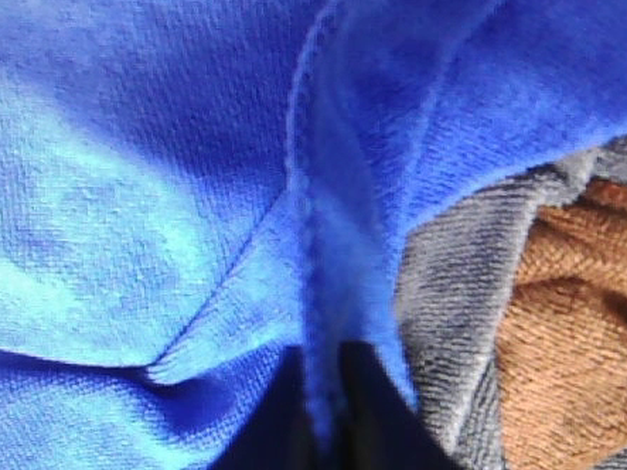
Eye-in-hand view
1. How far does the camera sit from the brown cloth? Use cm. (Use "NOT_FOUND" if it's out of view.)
13.8 cm.
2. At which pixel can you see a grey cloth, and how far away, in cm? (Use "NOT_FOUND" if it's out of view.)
(467, 288), 14.5 cm
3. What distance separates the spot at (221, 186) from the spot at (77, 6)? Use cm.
4.2 cm.
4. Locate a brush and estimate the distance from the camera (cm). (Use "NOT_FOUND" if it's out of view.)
NOT_FOUND
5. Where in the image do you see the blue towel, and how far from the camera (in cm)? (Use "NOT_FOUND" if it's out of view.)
(87, 159), 14.1 cm
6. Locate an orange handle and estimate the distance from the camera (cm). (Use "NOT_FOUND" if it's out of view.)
NOT_FOUND
